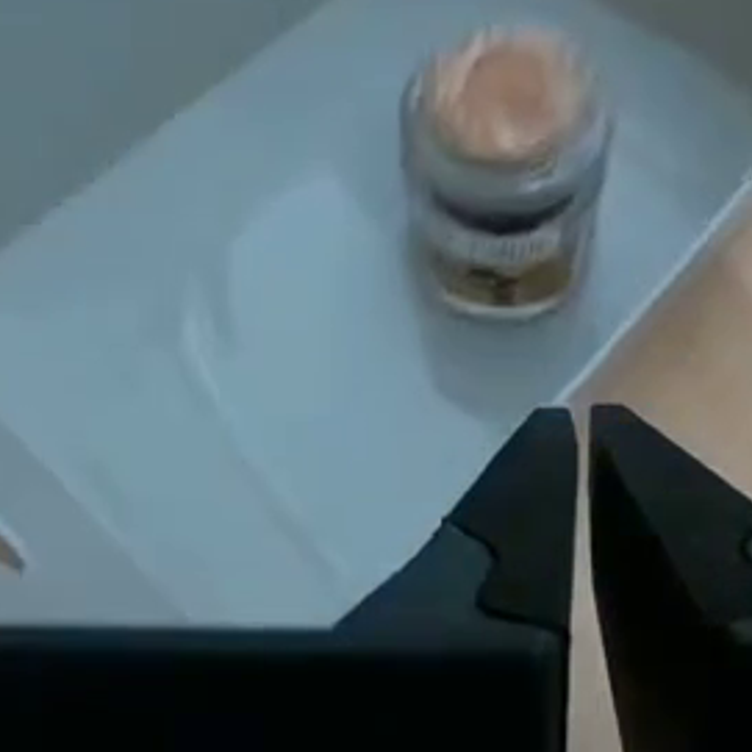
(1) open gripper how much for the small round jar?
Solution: 3.5 centimeters.
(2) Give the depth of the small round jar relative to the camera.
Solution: 15.2 centimeters.
